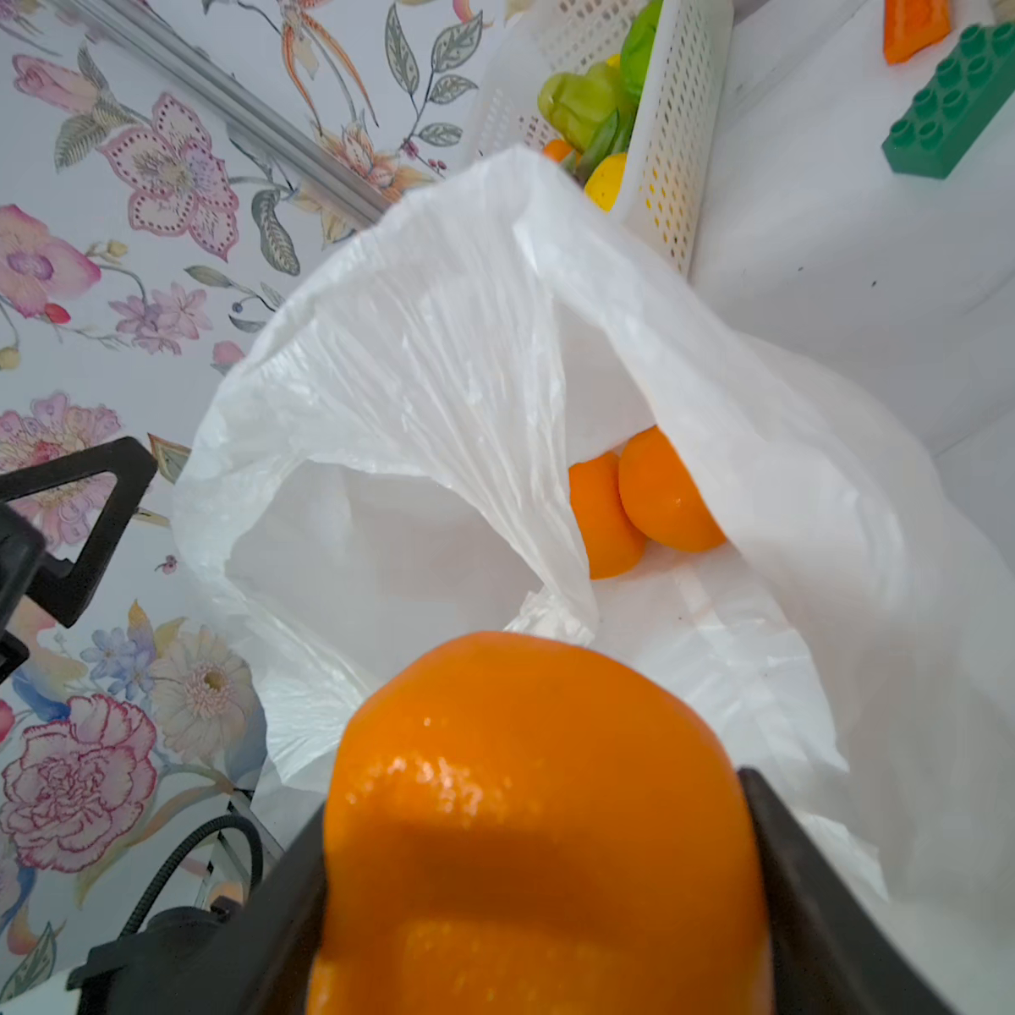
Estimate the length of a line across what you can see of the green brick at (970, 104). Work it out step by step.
True span ≈ 3.5 cm
Edges: (934, 76), (990, 120)
Span in pixels = √((990 - 934)² + (120 - 76)²) = 71 px
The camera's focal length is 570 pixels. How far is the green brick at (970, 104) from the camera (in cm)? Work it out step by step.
Distance from the camera = focal length · true span / span in pixels = 570 · 3.5 / 71 = 28.1 cm
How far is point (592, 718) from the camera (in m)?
0.075
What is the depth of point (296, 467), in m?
0.163
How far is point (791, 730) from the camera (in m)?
0.246
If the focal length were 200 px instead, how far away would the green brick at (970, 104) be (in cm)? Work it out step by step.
Distance from the camera = focal length · true span / span in pixels = 200 · 3.5 / 71 = 9.9 cm
